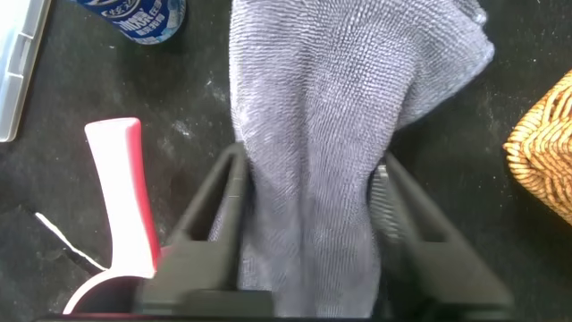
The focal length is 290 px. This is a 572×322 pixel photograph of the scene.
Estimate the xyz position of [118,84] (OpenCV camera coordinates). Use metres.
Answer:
(-0.114, -0.054, 0.197)

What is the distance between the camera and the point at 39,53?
8.10 inches

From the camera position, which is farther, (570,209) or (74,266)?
(74,266)

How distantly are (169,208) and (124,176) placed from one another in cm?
6.5

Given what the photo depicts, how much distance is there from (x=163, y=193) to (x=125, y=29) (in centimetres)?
10.3

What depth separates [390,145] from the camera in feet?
0.566

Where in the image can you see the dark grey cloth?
(313, 134)

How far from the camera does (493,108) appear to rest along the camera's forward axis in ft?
0.538

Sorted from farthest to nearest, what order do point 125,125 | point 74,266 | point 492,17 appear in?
point 74,266 → point 492,17 → point 125,125

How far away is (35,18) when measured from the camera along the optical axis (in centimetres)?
19.6

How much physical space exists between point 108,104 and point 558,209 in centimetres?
28.0

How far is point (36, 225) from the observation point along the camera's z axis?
8.15 inches

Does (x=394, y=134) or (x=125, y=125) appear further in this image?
(x=394, y=134)

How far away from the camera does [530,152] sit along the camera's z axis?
14.8 centimetres

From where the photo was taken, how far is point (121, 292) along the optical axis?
0.575 ft

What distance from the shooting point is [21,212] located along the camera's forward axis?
0.208 m

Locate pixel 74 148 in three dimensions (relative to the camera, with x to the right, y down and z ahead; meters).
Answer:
(-0.148, -0.011, 0.203)

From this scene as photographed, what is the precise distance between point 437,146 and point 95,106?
0.739 feet
